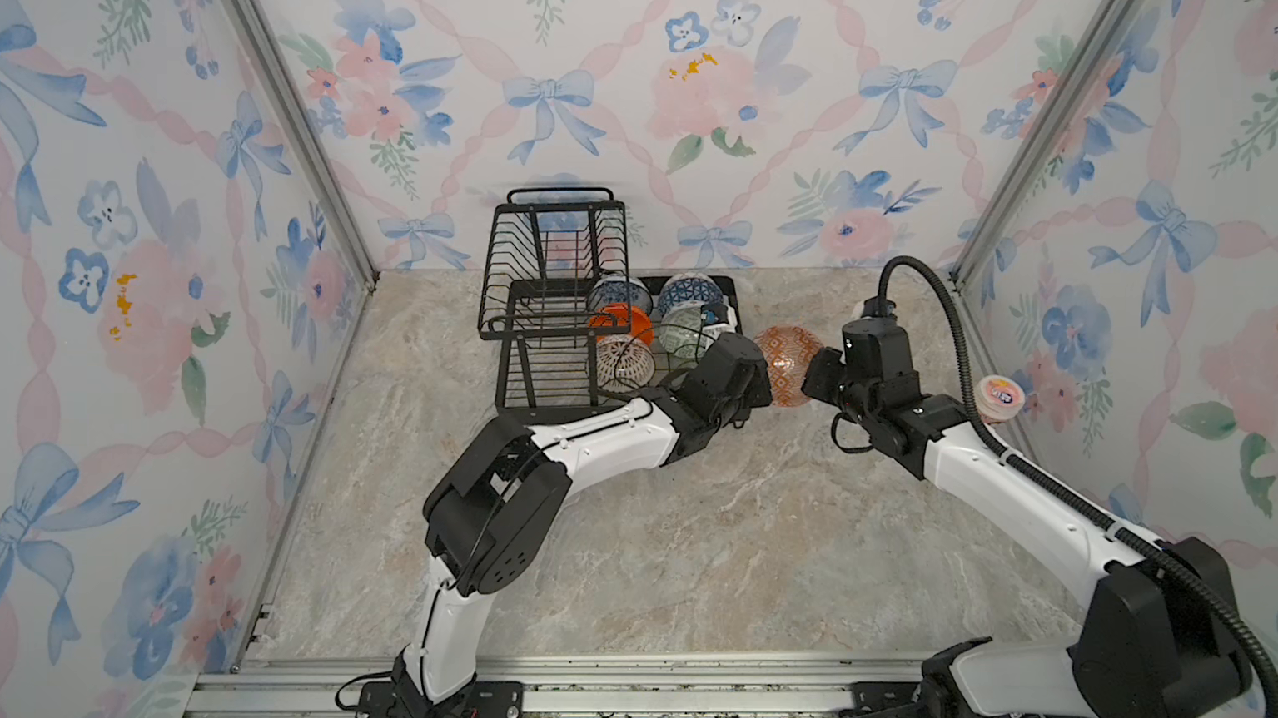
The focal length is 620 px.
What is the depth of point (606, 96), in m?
0.98
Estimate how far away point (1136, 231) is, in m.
0.83
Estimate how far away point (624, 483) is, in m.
0.95
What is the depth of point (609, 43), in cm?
91.8
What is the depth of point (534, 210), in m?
1.00
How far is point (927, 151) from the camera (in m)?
1.05
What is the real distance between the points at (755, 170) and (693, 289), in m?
0.23
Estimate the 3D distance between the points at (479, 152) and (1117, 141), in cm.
96.5
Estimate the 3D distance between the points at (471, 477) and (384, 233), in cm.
80.4
